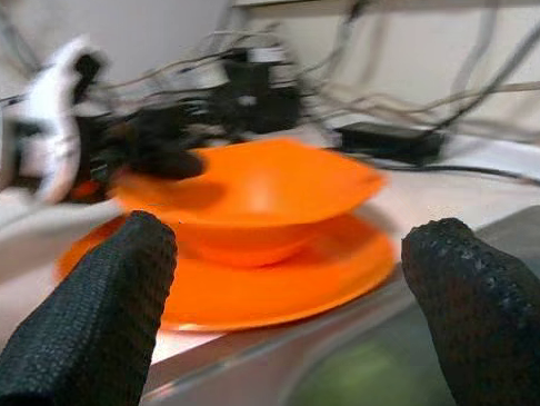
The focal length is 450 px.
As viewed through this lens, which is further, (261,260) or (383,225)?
(383,225)

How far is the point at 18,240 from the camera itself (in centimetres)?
38.1

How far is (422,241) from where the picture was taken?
0.314 feet

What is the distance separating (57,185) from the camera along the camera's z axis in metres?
0.281

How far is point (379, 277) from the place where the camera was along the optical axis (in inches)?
10.83

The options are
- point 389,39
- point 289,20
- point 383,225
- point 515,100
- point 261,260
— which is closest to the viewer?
point 261,260

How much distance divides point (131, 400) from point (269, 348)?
0.582 ft

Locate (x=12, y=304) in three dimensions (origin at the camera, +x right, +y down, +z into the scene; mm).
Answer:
(-170, 67, 291)

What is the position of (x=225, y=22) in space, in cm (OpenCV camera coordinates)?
(-9.2, -36.8, 89.8)

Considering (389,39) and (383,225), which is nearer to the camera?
(383,225)

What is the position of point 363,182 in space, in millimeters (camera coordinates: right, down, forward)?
(66, -14, 314)

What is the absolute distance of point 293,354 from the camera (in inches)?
9.49

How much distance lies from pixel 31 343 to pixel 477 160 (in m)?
0.544

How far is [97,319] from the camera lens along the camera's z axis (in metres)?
0.065

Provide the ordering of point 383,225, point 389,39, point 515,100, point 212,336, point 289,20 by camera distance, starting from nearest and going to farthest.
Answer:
point 212,336, point 383,225, point 515,100, point 389,39, point 289,20

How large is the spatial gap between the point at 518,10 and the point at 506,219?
23.3cm

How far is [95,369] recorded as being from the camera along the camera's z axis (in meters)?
0.062

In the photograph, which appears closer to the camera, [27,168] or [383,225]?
[27,168]

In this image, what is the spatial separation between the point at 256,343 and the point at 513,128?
40.9 cm

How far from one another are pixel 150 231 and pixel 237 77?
2.205ft

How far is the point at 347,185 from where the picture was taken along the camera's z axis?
0.327 m

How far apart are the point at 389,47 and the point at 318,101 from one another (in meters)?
0.161

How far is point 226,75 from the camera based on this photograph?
0.736m
